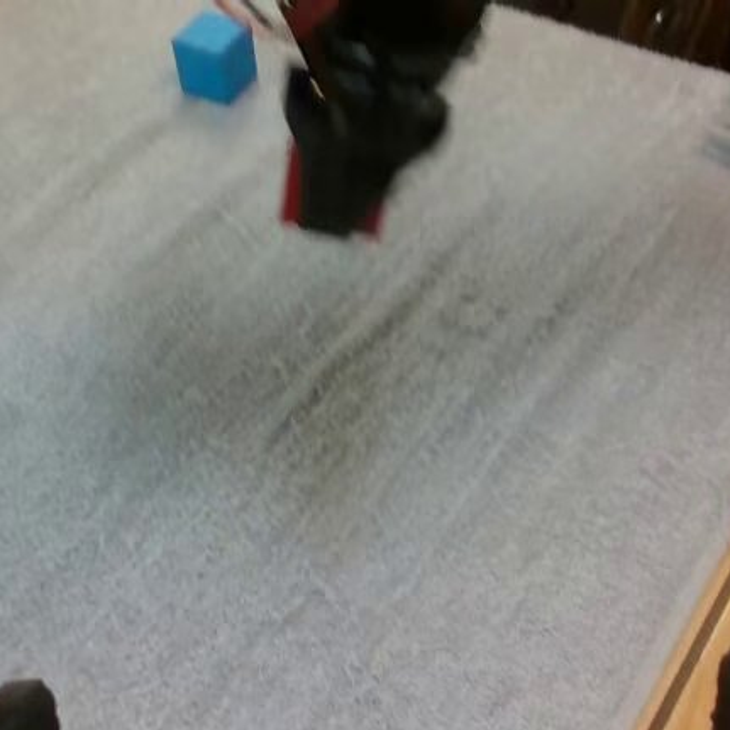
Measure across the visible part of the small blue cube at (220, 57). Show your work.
True size ≈ 5.1 cm
Edges: (179, 64), (252, 52)
Size in the image = √((252 - 179)² + (64 - 52)²) = 74 px
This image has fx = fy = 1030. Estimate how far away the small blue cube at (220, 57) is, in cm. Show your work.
Distance = focal length · true size / size in the image = 1030 · 5.1 / 74 = 71.0 cm
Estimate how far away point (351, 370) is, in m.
0.566
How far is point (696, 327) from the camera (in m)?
0.566
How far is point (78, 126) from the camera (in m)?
0.717
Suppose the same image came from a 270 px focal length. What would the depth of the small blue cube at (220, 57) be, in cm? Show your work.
Distance = focal length · true size / size in the image = 270 · 5.1 / 74 = 18.6 cm
